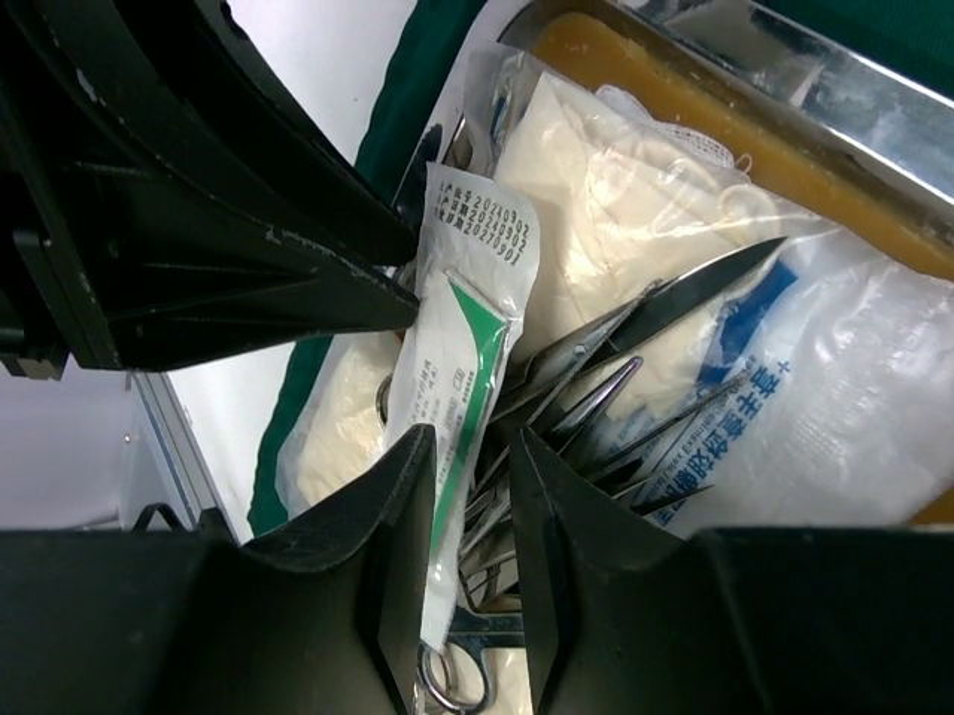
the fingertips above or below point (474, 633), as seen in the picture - Above
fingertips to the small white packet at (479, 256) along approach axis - 29 mm
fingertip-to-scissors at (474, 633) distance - 64 mm
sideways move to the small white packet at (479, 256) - Right 4 mm
